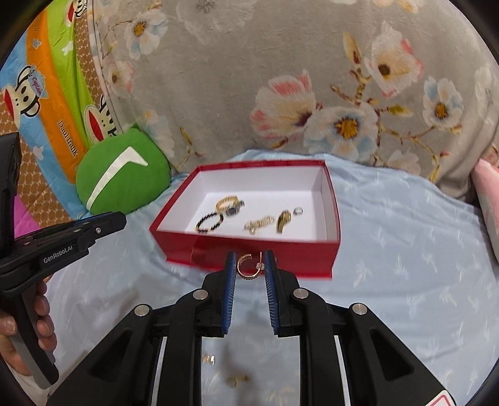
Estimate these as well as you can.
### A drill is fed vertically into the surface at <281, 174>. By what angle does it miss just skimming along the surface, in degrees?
Approximately 4 degrees.

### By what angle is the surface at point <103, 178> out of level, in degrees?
Approximately 60 degrees.

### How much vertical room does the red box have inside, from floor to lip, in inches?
Approximately 3.4 inches.

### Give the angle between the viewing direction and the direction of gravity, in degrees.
Approximately 56 degrees.

